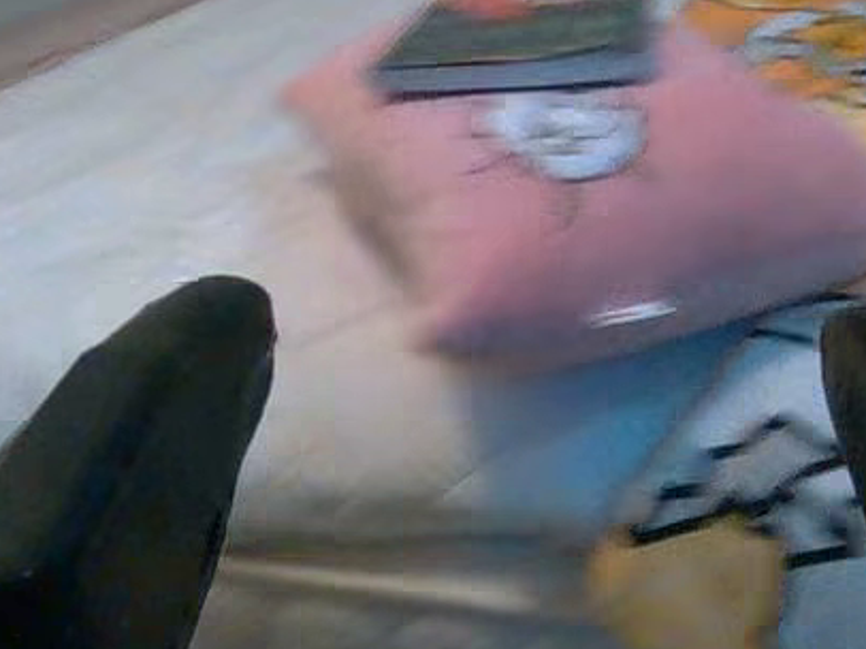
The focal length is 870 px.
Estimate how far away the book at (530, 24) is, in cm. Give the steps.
Actual size ≈ 13.9 cm
Opposite edges: (405, 32), (650, 17)
Size in pixels = √((650 − 405)² + (32 − 17)²) = 245 px
Distance = focal length × actual size / size in pixels = 870 × 13.9 / 245 = 49.4 cm
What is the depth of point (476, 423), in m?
0.44
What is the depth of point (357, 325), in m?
0.50
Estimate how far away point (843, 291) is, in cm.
41.9
